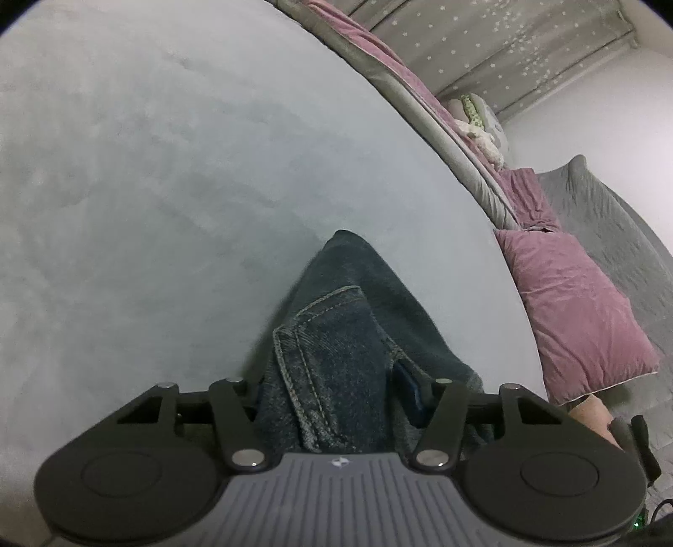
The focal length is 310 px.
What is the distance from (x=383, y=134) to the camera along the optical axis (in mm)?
556

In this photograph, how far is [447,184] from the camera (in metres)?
0.75

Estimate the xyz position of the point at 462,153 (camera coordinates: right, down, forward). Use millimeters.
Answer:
(404, -449, 904)

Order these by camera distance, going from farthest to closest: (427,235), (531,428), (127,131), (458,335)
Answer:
(427,235) > (458,335) > (127,131) > (531,428)

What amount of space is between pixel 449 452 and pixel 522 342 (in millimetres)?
689

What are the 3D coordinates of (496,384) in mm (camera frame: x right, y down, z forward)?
(229, 138, 404)

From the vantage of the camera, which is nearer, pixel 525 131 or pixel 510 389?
pixel 510 389

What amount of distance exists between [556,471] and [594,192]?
5.552ft

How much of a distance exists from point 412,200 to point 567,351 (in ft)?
1.90

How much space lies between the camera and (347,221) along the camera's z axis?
30.0 cm

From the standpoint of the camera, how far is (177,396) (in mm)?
82

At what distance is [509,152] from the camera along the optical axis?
172.0 cm

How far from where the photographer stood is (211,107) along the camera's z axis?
9.09 inches

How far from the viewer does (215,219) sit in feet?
0.61

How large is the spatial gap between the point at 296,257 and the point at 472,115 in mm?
1989

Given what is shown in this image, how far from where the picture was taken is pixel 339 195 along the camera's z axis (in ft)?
1.03

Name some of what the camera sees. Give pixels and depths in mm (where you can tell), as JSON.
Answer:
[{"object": "plush toy", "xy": [488, 146], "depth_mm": 1034}, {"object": "grey quilt", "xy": [610, 219]}, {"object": "pink pillow", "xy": [576, 307], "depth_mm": 687}, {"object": "pale grey bed", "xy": [168, 168], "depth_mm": 174}, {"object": "dark blue jeans", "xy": [349, 320], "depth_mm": 141}]

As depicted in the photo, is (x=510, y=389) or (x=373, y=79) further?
(x=373, y=79)
